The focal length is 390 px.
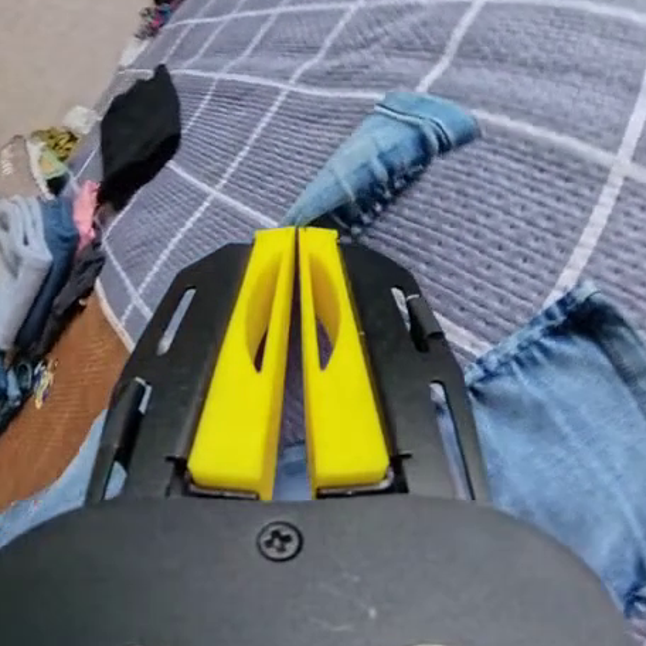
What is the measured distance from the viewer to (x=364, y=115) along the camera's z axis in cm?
36.4

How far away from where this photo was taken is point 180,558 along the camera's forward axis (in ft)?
0.160

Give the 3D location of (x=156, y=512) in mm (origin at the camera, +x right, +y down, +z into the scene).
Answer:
(-24, 29, 53)

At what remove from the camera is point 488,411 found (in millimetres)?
240

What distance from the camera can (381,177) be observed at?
1.033 ft

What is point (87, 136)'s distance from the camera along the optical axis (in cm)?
92.6

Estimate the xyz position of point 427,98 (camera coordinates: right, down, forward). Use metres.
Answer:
(0.098, -0.200, 0.313)

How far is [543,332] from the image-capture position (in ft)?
0.756

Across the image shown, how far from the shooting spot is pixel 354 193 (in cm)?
32.0

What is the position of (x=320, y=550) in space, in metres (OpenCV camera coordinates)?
(0.000, 0.032, 0.051)

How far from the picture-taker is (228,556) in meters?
0.050

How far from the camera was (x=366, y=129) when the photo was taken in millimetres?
328

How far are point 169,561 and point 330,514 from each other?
0.077 feet
